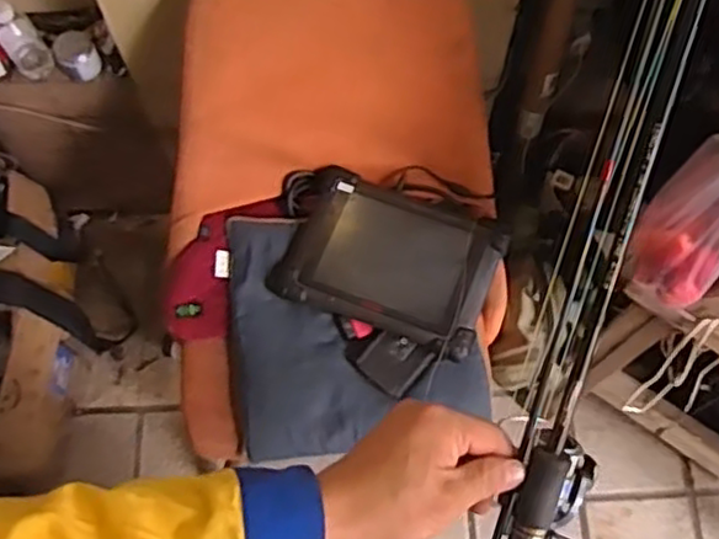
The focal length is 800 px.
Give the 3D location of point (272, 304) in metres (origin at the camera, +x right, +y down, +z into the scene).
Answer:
(-0.131, 0.053, 1.223)

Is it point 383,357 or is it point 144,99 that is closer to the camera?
point 383,357

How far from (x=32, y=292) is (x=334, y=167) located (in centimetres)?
57.8

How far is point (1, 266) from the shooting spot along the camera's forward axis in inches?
51.62

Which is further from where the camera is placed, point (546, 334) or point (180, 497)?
point (546, 334)

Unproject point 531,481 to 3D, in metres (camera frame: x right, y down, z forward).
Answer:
(0.111, 0.137, 0.515)

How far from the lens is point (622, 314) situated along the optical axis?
1191mm

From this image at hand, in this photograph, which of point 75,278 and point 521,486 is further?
point 75,278

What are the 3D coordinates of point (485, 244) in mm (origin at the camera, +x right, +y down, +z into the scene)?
(182, -37, 1150)

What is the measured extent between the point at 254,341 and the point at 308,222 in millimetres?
201

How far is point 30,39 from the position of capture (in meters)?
1.31

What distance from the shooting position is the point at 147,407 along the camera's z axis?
5.345 ft

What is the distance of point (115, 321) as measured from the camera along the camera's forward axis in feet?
5.52

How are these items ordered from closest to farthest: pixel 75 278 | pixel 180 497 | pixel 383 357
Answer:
pixel 180 497 → pixel 383 357 → pixel 75 278

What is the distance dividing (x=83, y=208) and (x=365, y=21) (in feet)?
3.00

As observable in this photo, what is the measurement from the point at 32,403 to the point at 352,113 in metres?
0.73

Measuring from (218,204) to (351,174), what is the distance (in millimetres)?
210

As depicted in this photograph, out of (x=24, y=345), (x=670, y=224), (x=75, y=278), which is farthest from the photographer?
(x=75, y=278)

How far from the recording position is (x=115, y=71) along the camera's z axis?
1335 mm

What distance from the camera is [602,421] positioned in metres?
1.59

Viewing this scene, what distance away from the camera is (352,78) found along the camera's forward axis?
116.3 centimetres

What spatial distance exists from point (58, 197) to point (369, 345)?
33.48 inches

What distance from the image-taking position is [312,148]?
1.23 m
